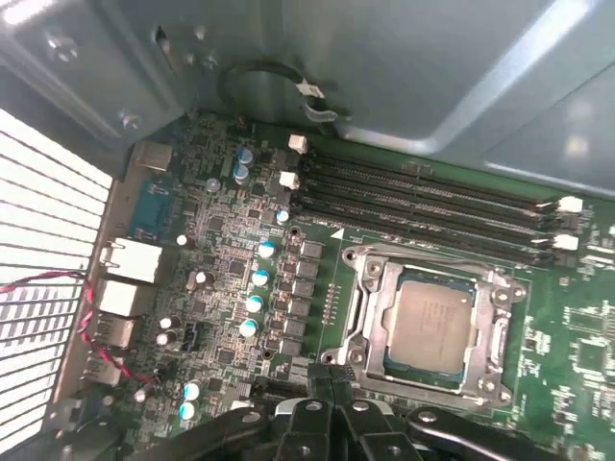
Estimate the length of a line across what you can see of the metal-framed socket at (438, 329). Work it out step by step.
Physical size: about 8.6 cm
Endpoints: (349, 311), (506, 344)
Apparent size = sqrt((506 - 349)^2 + (344 - 311)^2) = 160 px
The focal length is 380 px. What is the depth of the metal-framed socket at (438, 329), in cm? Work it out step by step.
Depth = focal length * physical size / apparent size = 380 * 8.6 / 160 = 20.4 cm
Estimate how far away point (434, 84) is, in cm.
15.8
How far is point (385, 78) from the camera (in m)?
0.16
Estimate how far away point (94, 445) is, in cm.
17.8
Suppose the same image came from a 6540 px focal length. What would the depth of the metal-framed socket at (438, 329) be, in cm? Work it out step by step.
Depth = focal length * physical size / apparent size = 6540 * 8.6 / 160 = 351.5 cm
